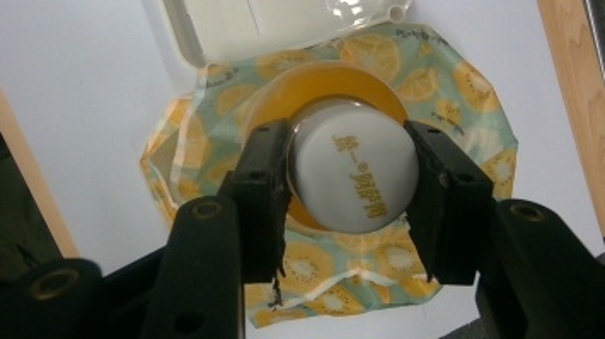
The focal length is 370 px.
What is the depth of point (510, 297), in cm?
6.8
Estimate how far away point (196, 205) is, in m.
0.074
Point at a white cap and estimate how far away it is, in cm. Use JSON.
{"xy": [355, 164], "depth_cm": 9.1}
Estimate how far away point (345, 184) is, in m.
0.091
